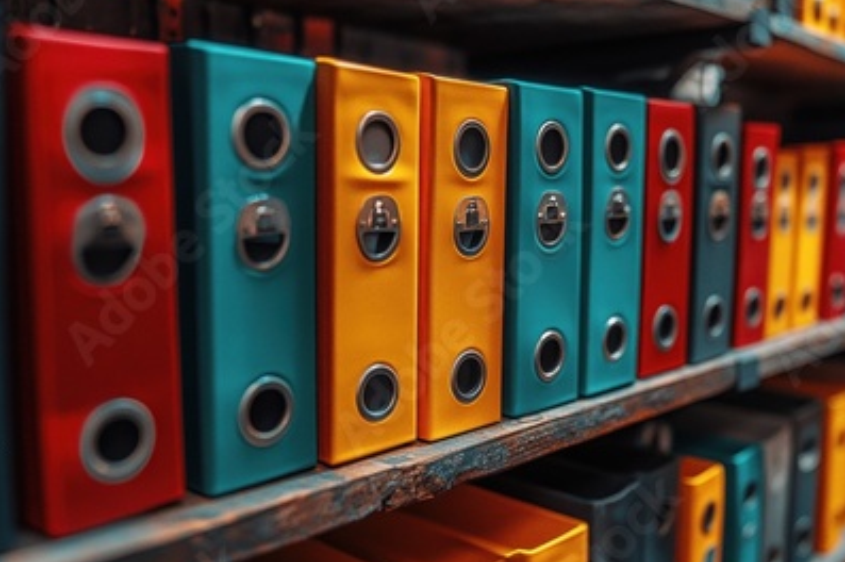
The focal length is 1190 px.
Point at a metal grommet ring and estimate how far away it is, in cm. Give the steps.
Position in the image: (103, 135)
Edge pixels: (94, 86), (111, 184)
Size in pixels = √((111 - 94)² + (184 - 86)²) = 99 px
Physical size ≈ 6.2 cm
Depth = focal length × physical size / size in pixels = 1190 × 6.2 / 99 = 74.5 cm
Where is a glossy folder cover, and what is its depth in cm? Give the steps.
Position in the image: (94, 279)
Edge pixels: (90, 37), (103, 522)
Size in pixels = √((103 - 90)² + (522 - 37)²) = 485 px
Physical size ≈ 30.4 cm
Depth = focal length × physical size / size in pixels = 1190 × 30.4 / 485 = 74.6 cm
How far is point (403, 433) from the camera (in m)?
0.949
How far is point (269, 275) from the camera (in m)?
0.839
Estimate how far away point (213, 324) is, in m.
0.809
